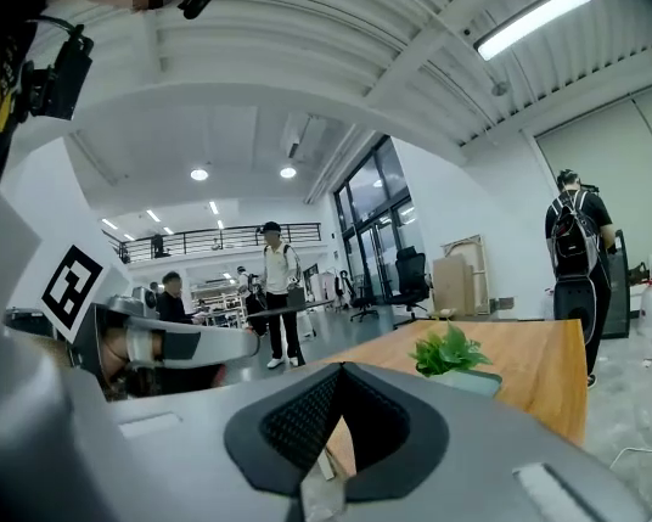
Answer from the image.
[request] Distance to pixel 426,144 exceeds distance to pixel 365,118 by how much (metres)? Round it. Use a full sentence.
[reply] The front-to-back separation from pixel 365,118 back to pixel 426,144 is 0.4 m.
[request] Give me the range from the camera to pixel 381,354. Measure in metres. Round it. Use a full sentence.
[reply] The distance from the camera to pixel 381,354 is 0.8 m.
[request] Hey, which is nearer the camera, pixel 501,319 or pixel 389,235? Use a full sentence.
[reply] Of pixel 389,235 and pixel 501,319, the one nearer the lens is pixel 501,319.
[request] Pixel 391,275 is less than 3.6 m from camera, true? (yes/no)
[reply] No.
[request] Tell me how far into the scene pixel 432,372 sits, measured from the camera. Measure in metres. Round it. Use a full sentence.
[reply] Pixel 432,372 sits 0.3 m from the camera.
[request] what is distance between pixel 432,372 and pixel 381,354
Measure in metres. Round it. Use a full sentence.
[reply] From pixel 432,372 to pixel 381,354 it is 0.5 m.
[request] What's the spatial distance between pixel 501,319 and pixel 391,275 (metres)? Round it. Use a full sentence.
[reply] As the crow flies, pixel 501,319 to pixel 391,275 is 2.9 m.
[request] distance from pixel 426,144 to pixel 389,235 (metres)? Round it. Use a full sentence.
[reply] A straight line from pixel 426,144 to pixel 389,235 would be 2.8 m long.
